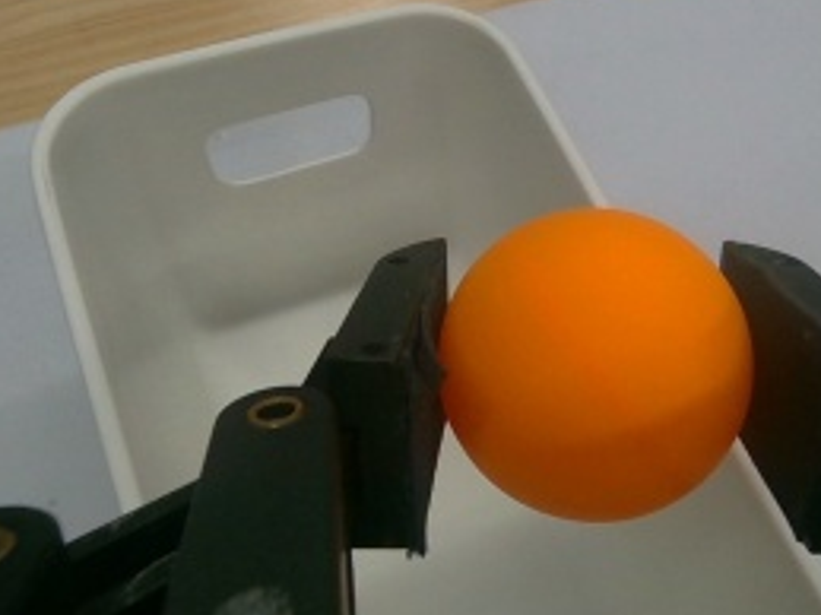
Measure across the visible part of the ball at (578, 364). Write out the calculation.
Actual span ~ 4.0 cm
Edges: (445, 364), (752, 364)
Apparent span = 752 - 445 = 307 px
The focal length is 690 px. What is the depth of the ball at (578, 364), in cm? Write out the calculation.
Depth = focal length * actual span / apparent span = 690 * 4.0 / 307 = 9.0 cm
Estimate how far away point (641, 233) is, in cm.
9.4
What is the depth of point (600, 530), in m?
0.207
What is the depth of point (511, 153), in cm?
16.7
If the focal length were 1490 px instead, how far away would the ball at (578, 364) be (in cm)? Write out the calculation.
Depth = focal length * actual span / apparent span = 1490 * 4.0 / 307 = 19.4 cm
